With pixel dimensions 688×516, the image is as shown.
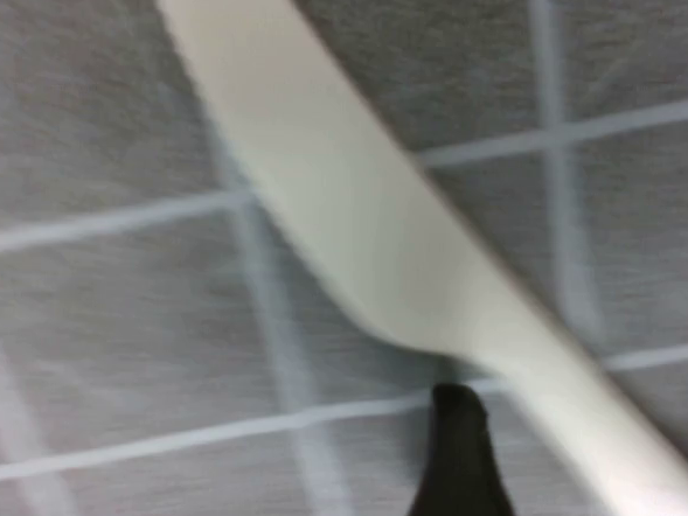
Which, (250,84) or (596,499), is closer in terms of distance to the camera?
(250,84)

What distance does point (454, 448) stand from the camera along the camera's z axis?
0.090 m

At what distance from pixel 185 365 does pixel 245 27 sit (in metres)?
0.059

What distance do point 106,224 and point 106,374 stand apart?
28 mm

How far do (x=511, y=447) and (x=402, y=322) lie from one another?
0.033 metres

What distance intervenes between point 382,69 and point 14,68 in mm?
56

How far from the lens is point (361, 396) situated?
4.99 inches

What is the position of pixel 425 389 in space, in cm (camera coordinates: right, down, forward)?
(1.5, 2.4, 12.6)

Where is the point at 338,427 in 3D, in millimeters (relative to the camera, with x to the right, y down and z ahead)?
(-1, 31, 129)

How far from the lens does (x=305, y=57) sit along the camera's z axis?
0.108 m

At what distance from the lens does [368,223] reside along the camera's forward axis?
0.114m

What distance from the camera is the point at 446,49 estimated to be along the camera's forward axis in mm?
111

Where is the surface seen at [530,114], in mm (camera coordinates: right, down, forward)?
(30, -23, 114)

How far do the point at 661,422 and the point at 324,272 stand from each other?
67mm

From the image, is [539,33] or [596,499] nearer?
[539,33]

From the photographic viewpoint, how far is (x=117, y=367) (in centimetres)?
12.6

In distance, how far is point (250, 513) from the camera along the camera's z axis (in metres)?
0.136

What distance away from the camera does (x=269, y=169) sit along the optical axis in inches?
4.37

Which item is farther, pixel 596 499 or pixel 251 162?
pixel 596 499

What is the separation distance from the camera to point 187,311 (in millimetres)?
123

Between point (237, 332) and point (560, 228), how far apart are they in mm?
58
